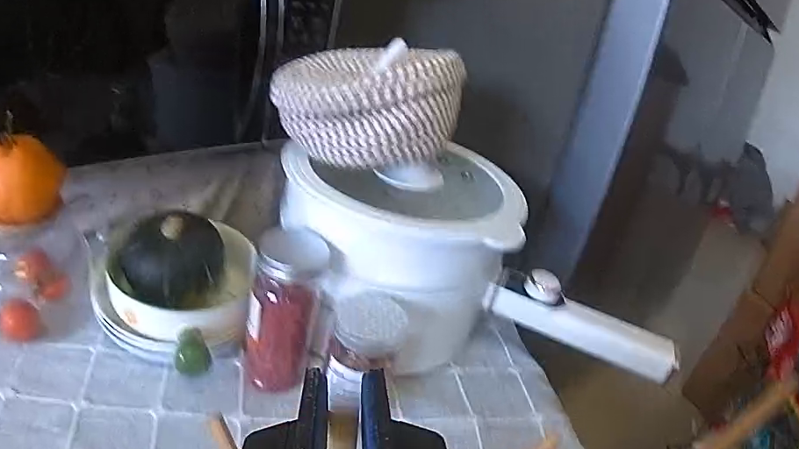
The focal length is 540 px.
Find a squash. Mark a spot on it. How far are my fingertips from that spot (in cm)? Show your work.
Where the fingertips would meet: pixel (347, 394), depth ≈ 13.1 cm
Squash: pixel (175, 255), depth ≈ 48.2 cm
Ahead = object depth − fingertip depth = 48.2 − 13.1 = 35.1 cm
Right of the fingertips ≈ -15.9 cm
Down from the fingertips ≈ -3.3 cm
Straight-line distance = √(ahead² + right² + down²) = √(35.1² + (-15.9)² + (-3.3)²) = 38.7 cm
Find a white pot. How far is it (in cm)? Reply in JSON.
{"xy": [390, 244], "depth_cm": 43.9}
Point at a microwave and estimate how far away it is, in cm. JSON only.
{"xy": [121, 42], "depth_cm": 48.9}
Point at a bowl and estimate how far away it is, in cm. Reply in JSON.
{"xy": [219, 318], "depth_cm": 46.7}
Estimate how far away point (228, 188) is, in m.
0.69
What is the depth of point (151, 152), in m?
0.58
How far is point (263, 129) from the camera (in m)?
0.65
